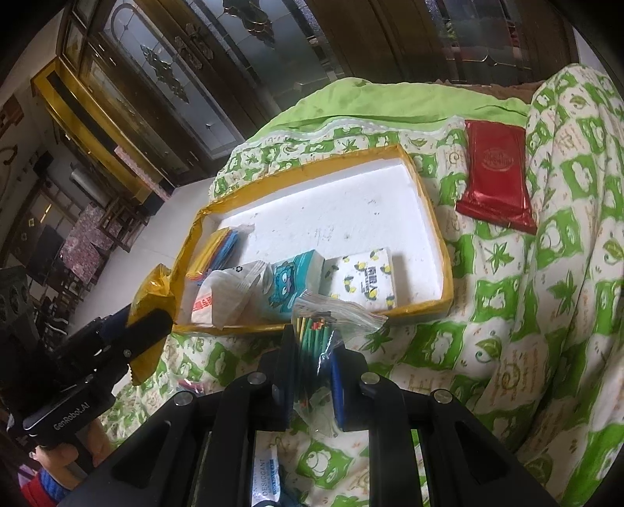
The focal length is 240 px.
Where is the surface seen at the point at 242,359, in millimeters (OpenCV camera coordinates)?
(-65, 89, 217)

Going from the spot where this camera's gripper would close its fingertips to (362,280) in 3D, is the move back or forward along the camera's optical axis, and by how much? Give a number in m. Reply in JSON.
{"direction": "forward", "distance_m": 0.052}

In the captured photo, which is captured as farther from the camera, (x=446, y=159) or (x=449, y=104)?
(x=449, y=104)

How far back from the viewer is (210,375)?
0.227m

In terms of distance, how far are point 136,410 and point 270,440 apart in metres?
0.237

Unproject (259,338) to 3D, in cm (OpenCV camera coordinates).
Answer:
(-4.8, 6.7, 22.0)

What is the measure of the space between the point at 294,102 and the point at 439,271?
46.45 inches

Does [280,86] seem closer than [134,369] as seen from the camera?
No

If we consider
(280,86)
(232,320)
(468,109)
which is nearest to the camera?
(232,320)

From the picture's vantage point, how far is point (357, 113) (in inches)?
12.00

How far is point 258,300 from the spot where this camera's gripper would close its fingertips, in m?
0.093

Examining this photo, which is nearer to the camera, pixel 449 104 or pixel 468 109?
pixel 468 109

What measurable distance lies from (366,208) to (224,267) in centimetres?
18.8

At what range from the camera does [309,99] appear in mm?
373

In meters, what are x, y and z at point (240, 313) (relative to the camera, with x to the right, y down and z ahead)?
(-0.058, 0.038, 0.198)

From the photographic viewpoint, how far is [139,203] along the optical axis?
2.113m

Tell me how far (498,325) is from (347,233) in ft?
0.543

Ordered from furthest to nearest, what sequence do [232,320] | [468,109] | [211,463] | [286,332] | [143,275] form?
[143,275] > [468,109] > [232,320] > [286,332] > [211,463]

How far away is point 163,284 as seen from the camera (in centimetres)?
13.7

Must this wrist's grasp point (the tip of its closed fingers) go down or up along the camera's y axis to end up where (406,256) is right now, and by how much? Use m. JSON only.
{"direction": "up", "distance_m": 0.048}

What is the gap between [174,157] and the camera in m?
1.845

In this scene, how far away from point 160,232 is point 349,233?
6.966 ft

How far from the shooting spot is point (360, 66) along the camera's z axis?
68.3 cm

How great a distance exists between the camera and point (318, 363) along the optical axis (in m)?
0.104

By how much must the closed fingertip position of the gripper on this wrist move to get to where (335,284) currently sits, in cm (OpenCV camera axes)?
(2.1, -2.5, 6.1)

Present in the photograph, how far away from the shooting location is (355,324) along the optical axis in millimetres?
122
